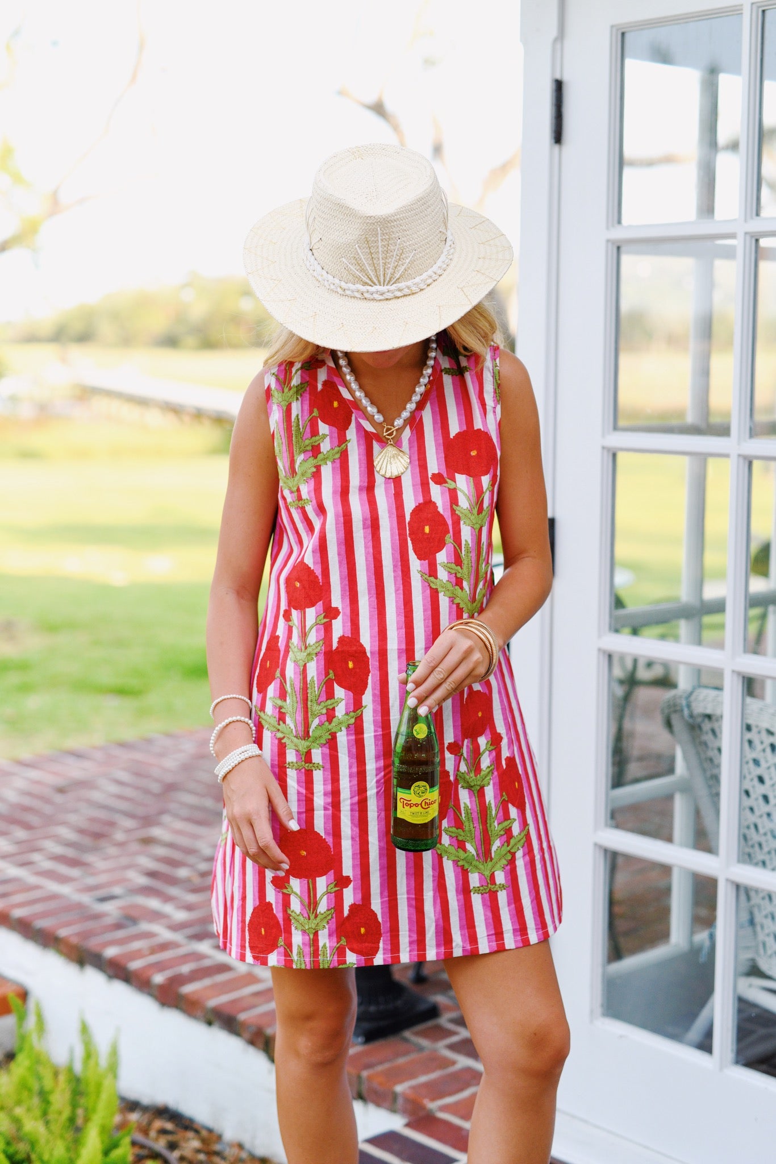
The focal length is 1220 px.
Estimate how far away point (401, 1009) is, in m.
2.996
